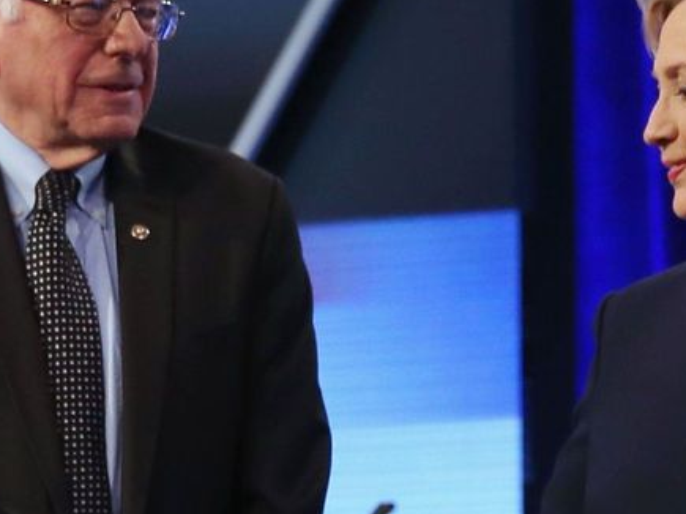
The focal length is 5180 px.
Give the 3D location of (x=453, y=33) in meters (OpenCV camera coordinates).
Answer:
(0.21, -0.43, 9.90)

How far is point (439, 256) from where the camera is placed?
988 centimetres

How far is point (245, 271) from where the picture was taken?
15.4 feet

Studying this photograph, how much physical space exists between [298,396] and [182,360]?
0.66ft

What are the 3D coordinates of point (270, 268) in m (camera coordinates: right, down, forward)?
(-0.07, 0.01, 4.76)

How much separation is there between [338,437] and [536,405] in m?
0.55

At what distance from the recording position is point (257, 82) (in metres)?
10.1

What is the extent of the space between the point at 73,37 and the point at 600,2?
526 cm

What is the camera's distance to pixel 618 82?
9.85 m

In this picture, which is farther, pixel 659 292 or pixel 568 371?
pixel 568 371

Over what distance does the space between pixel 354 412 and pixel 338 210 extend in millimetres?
412

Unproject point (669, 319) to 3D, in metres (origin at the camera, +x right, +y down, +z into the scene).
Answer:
(0.27, 0.05, 4.27)

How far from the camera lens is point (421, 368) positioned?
989 cm

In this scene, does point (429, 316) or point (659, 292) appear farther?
point (429, 316)

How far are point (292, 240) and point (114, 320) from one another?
13.5 inches

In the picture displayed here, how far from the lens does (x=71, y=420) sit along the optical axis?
4441 mm

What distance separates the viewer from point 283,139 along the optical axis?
1017 cm

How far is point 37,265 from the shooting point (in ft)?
15.0

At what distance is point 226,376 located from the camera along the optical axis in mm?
4583

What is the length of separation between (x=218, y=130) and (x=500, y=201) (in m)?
0.68

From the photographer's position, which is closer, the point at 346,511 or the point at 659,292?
the point at 659,292
